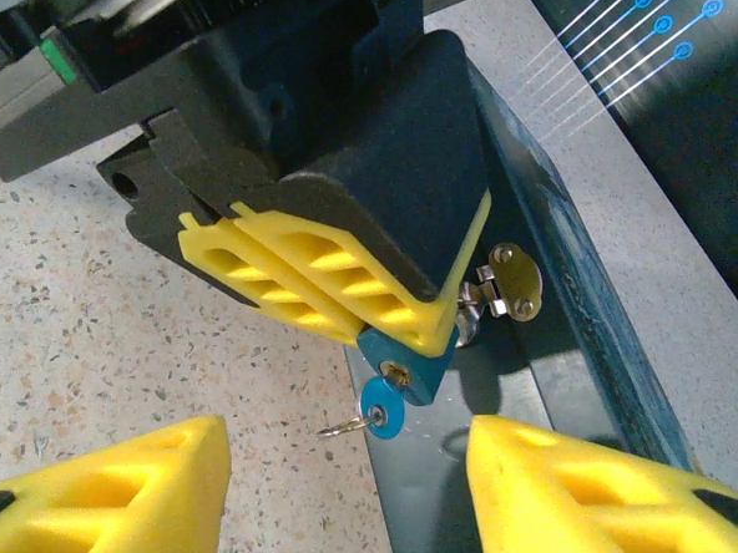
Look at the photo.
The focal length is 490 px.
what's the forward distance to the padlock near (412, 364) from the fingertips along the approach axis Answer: 1.0 in
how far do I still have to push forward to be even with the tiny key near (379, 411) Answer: 0.7 in
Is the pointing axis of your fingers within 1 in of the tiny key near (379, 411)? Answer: yes
